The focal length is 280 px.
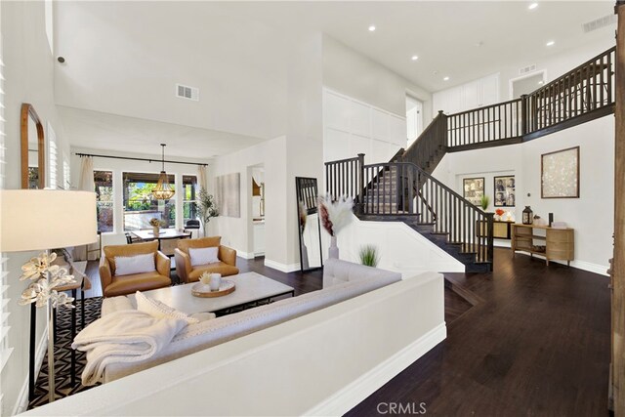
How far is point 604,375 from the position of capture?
2.22 m

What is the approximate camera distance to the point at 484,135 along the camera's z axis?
308 inches

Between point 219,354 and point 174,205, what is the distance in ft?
26.0

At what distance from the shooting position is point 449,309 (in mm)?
3615

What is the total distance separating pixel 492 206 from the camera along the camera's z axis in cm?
793

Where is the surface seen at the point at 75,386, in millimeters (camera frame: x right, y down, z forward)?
(-1874, 1406, 2229)

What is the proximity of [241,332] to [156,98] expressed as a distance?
421 centimetres

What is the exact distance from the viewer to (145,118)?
14.0 ft

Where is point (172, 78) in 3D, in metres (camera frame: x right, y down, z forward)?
(-2.24, -2.07, 4.50)

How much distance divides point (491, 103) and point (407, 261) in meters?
6.73

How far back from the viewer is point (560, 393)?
205cm

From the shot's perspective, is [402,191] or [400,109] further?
[400,109]

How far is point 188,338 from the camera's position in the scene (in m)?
1.38

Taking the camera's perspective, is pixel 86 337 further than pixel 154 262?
No

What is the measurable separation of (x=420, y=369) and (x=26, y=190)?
2843 millimetres

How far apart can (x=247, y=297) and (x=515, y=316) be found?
3089 millimetres

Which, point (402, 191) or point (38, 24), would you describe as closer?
point (38, 24)

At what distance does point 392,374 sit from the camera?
217 centimetres

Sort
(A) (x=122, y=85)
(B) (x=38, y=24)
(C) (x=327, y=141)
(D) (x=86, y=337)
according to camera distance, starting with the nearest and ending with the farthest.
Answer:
(D) (x=86, y=337) < (B) (x=38, y=24) < (A) (x=122, y=85) < (C) (x=327, y=141)

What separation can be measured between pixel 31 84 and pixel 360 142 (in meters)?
5.97

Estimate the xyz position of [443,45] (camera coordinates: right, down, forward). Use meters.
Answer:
(3.24, -4.02, 6.94)

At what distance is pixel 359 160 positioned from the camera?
5465 mm

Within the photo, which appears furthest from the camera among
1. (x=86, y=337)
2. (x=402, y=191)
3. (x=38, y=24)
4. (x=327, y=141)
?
(x=327, y=141)
